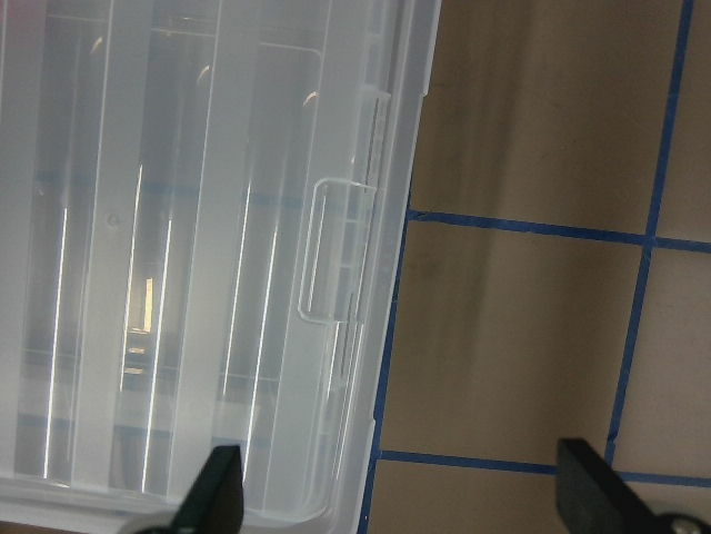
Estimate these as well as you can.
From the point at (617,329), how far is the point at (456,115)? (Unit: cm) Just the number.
26.2
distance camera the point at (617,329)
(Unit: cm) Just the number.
50.4
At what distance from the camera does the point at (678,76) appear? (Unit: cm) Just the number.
47.5
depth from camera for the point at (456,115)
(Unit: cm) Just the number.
47.3
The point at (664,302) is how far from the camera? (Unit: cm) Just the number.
50.1
